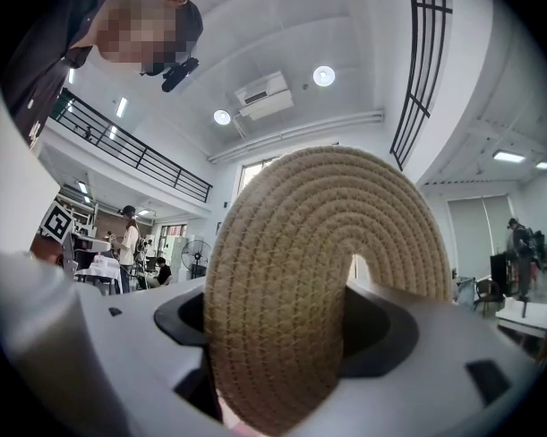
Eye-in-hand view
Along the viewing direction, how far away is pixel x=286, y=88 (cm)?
264.2 centimeters.
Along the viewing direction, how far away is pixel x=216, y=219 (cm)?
438.2 centimeters.
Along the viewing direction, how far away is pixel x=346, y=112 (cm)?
304.0 centimeters.
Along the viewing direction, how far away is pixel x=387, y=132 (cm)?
246.8 centimeters.
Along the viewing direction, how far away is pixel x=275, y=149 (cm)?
407.1 centimeters.
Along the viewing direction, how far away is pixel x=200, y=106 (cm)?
362.0 centimeters.
